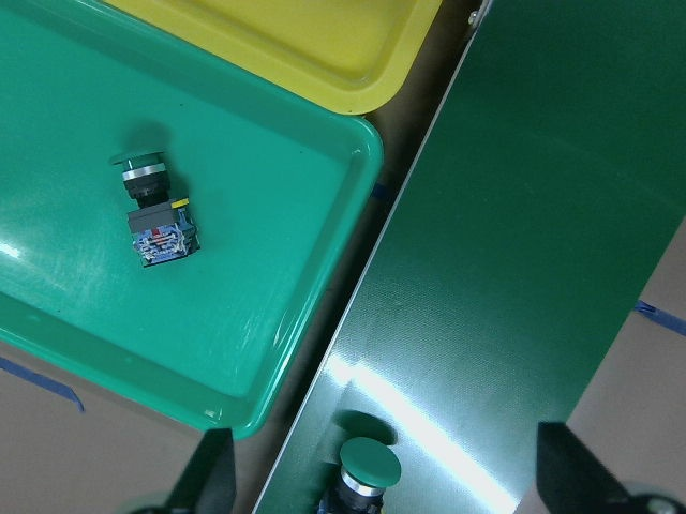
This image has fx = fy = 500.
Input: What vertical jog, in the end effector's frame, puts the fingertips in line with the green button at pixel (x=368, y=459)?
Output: Down 3.2 in
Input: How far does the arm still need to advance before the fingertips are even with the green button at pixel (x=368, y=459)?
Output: Around 5.4 in
